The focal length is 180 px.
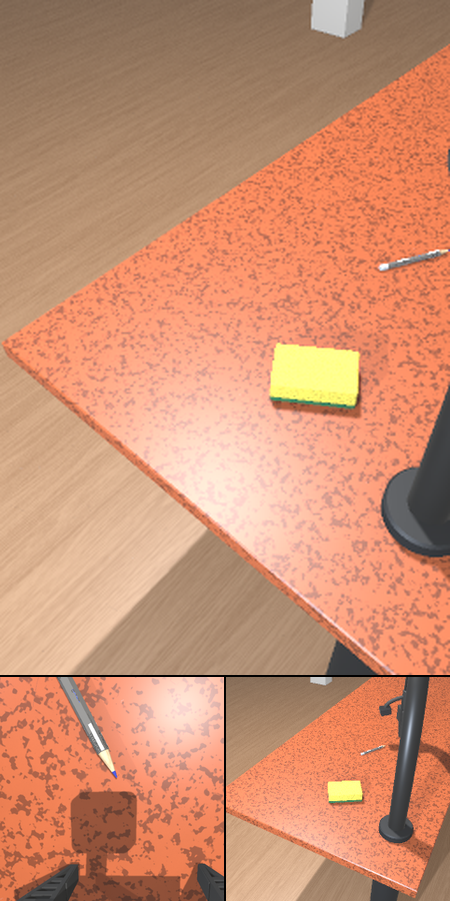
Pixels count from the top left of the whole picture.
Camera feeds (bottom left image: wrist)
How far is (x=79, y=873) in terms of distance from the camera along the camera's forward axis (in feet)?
0.467

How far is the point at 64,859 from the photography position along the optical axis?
0.469 feet

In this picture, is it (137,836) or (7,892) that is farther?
(7,892)

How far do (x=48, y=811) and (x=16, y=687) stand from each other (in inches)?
3.41

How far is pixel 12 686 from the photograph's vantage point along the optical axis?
130mm

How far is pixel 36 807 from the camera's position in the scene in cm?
14.0

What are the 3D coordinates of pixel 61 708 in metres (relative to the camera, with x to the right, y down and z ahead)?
(-0.033, -0.054, 0.126)

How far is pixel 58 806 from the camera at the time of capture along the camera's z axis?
0.450 ft

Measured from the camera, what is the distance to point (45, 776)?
136mm

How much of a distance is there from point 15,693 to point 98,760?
70 mm

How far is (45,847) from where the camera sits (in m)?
0.144

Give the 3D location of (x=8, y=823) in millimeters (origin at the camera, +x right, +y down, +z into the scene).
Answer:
(-75, 26, 146)

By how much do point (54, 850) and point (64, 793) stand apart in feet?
0.149

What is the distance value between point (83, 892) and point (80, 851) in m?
0.034

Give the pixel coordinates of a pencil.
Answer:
[87, 720]

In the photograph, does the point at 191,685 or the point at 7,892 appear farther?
the point at 7,892

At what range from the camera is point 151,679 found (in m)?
0.112
